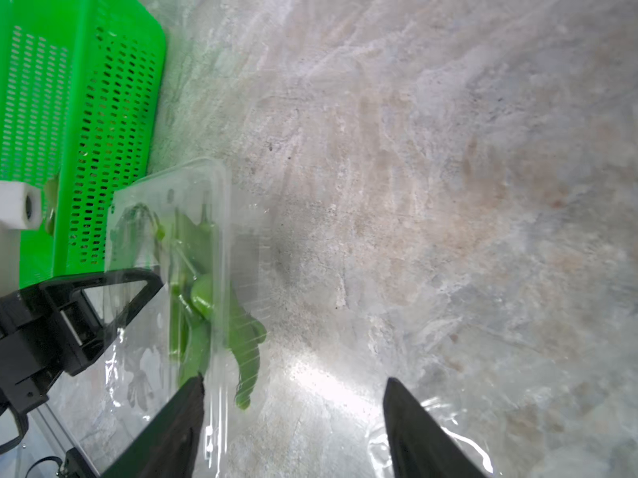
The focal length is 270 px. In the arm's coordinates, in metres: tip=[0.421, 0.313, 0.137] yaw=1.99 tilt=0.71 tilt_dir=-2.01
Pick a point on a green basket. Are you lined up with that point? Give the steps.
Green basket: pixel (76, 53)
Going straight down, the gripper lands at: (380, 319)
Gap right in the picture ≈ -0.234 m
Gap up in the picture ≈ 0.208 m
Picture right, in the arm's axes = (cos(yaw), sin(yaw)) = (cos(1.99), sin(1.99)) = (-0.407, 0.913)
Picture up, in the arm's axes = (-sin(yaw), cos(yaw)) = (-0.913, -0.407)
Move = gap right × picture right + gap up × picture up = -0.234 × (-0.407, 0.913) + 0.208 × (-0.913, -0.407) = (-0.095, -0.298) m
Goal = tip + move = (0.421, 0.313) + (-0.095, -0.298) = (0.326, 0.015) m
Length of the move = √((-0.095)² + (-0.298)²) = 0.313 m
Lined up (within 0.02 m)? 0.313 ≥ 0.02, so no
